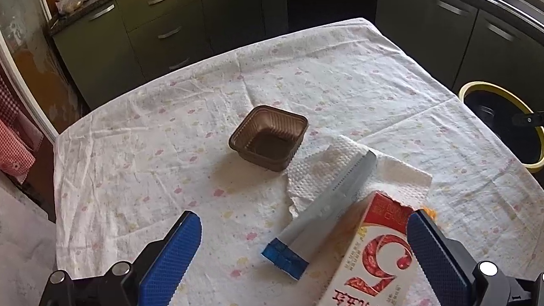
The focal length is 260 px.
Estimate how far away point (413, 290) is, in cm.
18.3
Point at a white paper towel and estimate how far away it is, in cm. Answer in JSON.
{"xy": [404, 182], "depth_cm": 20.9}
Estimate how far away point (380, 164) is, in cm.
23.5
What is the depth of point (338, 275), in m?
0.15
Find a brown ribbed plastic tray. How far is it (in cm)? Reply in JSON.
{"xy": [269, 135], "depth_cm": 30.1}
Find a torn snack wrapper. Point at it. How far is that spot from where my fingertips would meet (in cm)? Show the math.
Where the fingertips would meet: at (300, 211), depth ≈ 13.1 cm
Torn snack wrapper: at (301, 239), depth ≈ 20.2 cm
Ahead = object depth − fingertip depth = 20.2 − 13.1 = 7.1 cm
Right of the fingertips ≈ 0.1 cm
Down from the fingertips ≈ 4.3 cm
Distance = √(ahead² + right² + down²) = √(7.1² + 0.1² + 4.3²) = 8.3 cm
